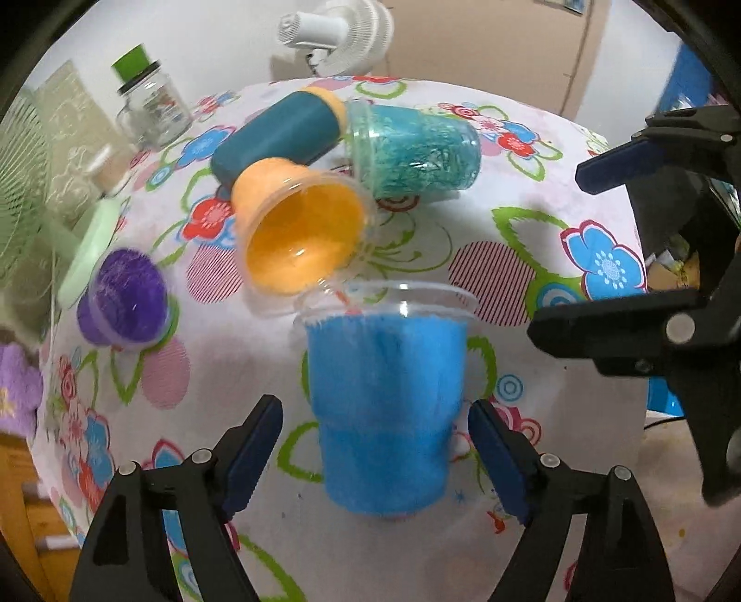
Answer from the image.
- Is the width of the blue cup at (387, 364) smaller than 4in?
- yes
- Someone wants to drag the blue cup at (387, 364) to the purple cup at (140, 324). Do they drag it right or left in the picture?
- left
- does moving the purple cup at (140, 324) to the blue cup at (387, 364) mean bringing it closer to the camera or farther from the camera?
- closer
